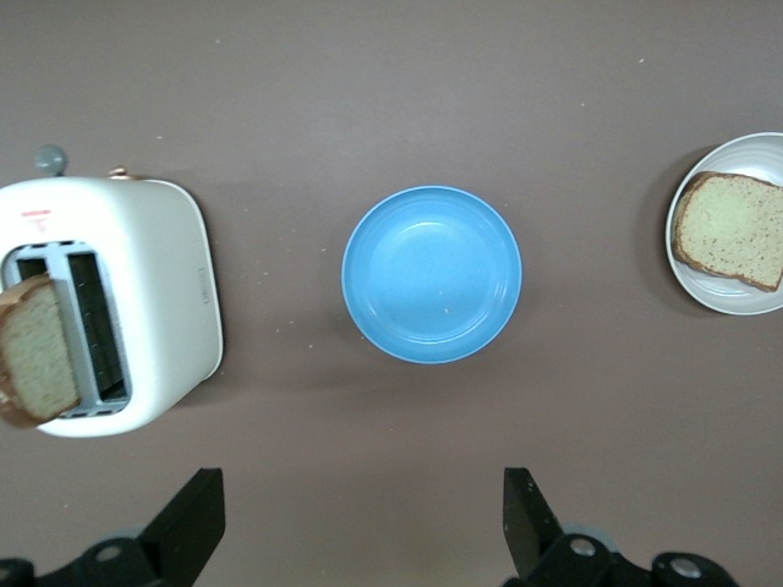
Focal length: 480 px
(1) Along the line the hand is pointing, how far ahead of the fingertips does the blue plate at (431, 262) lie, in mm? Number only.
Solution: 379
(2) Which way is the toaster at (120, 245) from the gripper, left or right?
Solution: left
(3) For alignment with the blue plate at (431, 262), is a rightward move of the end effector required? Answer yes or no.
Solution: Yes
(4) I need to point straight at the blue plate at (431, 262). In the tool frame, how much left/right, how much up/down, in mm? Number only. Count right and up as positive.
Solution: (50, 70)
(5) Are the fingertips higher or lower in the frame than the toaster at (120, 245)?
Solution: Lower
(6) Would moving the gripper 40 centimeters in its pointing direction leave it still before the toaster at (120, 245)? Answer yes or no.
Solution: No
